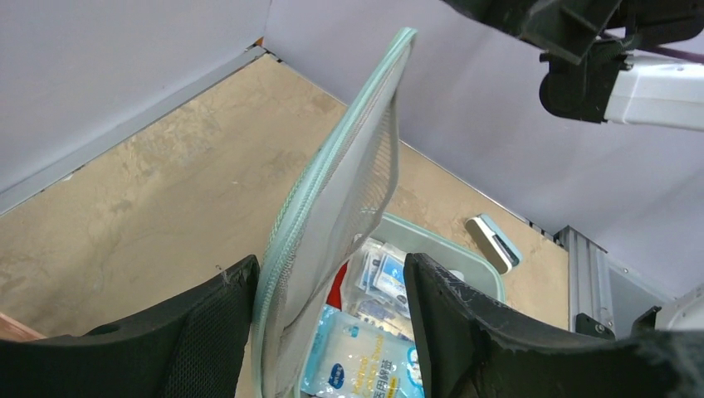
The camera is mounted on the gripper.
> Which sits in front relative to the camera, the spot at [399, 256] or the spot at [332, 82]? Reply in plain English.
Depth-wise, of the spot at [399, 256] and the spot at [332, 82], the nearer is the spot at [399, 256].
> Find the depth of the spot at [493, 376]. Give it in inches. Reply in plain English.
The distance from the camera to the spot at [493, 376] is 2.7 inches.
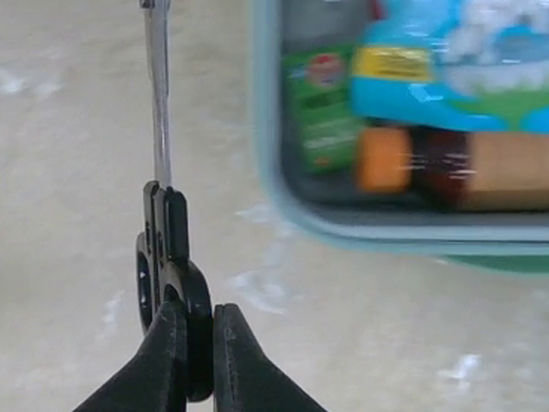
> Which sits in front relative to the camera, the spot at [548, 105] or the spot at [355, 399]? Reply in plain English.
Depth-wise, of the spot at [548, 105] and the spot at [355, 399], the nearer is the spot at [548, 105].
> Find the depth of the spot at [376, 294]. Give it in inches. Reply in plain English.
The distance from the camera to the spot at [376, 294] is 13.3 inches.
